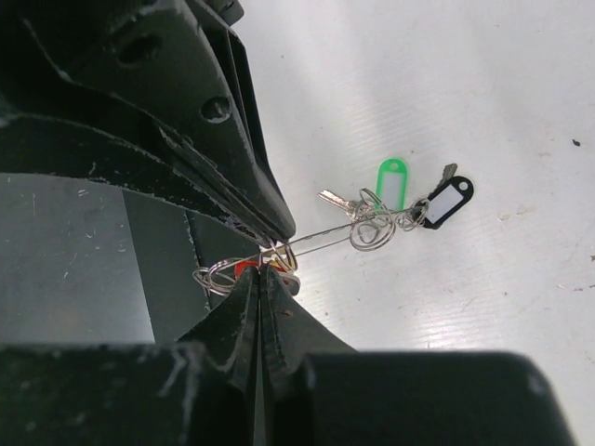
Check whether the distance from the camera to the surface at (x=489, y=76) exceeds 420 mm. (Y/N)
N

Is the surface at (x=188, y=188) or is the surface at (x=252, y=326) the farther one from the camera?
the surface at (x=188, y=188)

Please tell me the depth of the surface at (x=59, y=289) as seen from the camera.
approximately 412 mm

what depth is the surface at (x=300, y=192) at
approximately 347 mm

